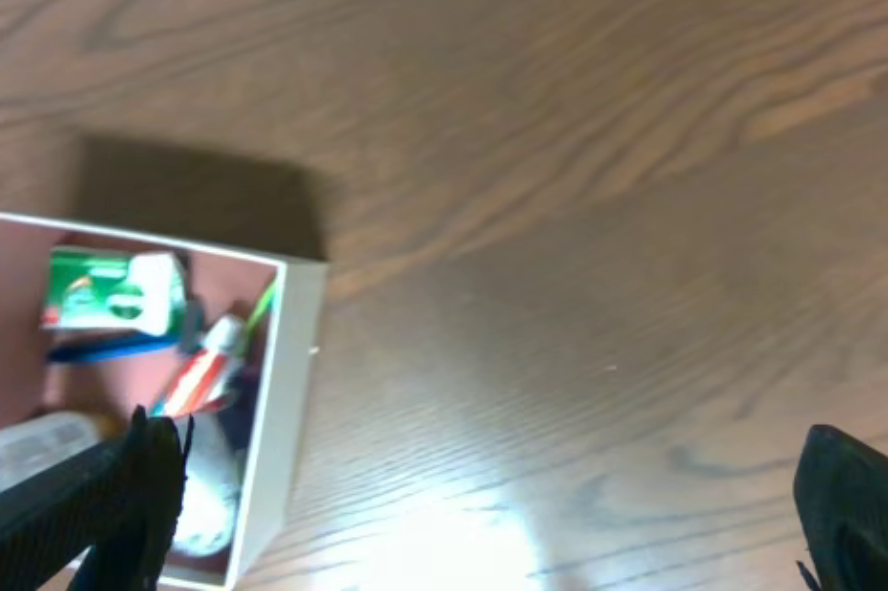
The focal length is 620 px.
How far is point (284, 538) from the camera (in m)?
0.443
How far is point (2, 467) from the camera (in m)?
0.346
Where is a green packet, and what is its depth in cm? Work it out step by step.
Position in the image: (113, 287)
Edges: (48, 287), (184, 295)
Apparent span = sqrt((184 - 48)**2 + (295 - 287)**2) = 136 px
Actual span ~ 9.0 cm
Depth = focal length * actual span / apparent span = 620 * 9.0 / 136 = 41.0 cm
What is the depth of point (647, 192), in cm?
44.2
